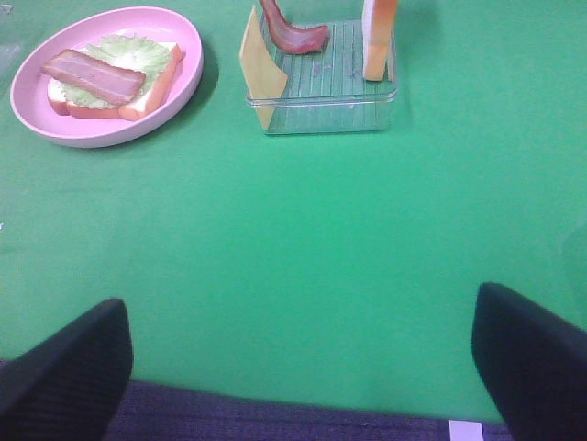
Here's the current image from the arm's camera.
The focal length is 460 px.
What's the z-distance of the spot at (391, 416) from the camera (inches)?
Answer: 11.9 inches from the camera.
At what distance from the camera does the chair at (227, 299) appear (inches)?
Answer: I don't see a chair.
